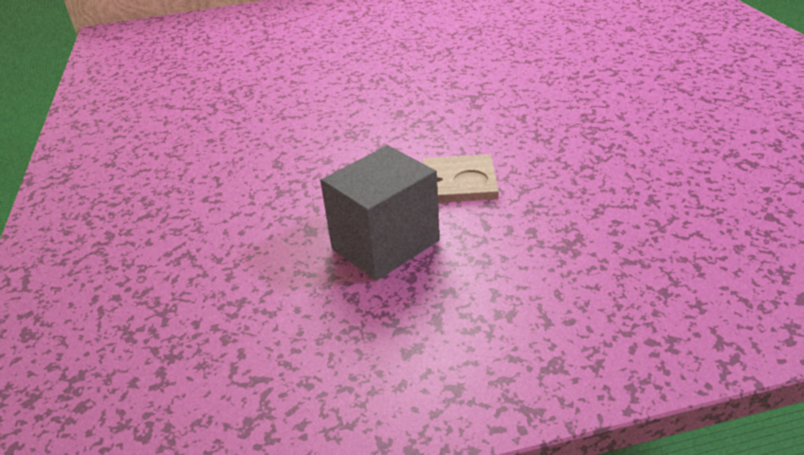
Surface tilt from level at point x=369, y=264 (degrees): 90°
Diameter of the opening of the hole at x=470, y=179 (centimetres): 3.7 cm
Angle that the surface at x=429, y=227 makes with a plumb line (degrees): 0°
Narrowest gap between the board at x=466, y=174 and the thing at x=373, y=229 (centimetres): 3.3 cm
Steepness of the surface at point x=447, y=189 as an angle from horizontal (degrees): 1°
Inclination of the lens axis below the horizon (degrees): 38°
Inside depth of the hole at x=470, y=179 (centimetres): 0.4 cm
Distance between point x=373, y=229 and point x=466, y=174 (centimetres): 18.9 cm
